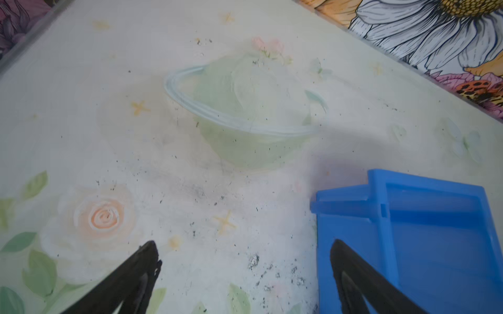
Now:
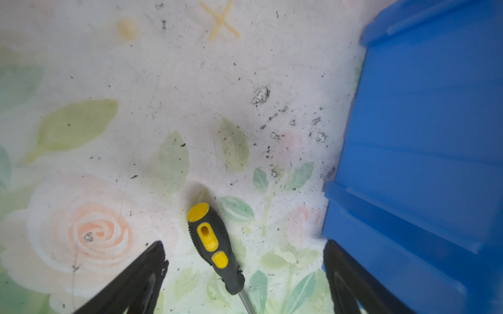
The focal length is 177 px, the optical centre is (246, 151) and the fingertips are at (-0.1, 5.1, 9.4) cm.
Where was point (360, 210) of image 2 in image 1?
out of view
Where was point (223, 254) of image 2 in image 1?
out of view
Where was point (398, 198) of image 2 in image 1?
out of view
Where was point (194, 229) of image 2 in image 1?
out of view
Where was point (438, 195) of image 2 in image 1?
out of view
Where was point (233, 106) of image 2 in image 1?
[236, 273]
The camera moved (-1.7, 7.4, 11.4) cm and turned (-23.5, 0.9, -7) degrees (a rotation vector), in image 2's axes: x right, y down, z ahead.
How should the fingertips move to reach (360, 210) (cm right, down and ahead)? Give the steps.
Same point in image 1: out of view, so can't triangulate
Depth: about 13.2 cm
Right of the camera: about 8.6 cm
Down from the camera: about 4.1 cm
Offset = (right, down, depth) - fingertips = (8.6, 4.1, 13.2) - (-0.1, 5.1, 9.4) = (8.7, -1.0, 3.8) cm
Between the fingers? no
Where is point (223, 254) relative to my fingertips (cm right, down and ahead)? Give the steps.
Same point in image 1: out of view, so can't triangulate
Depth: about 13.4 cm
Right of the camera: about -1.7 cm
Down from the camera: about 7.3 cm
Offset = (right, down, depth) - fingertips = (-1.7, 7.3, 13.4) - (-0.1, 5.1, 9.4) = (-1.6, 2.2, 4.0) cm
Between the fingers? no
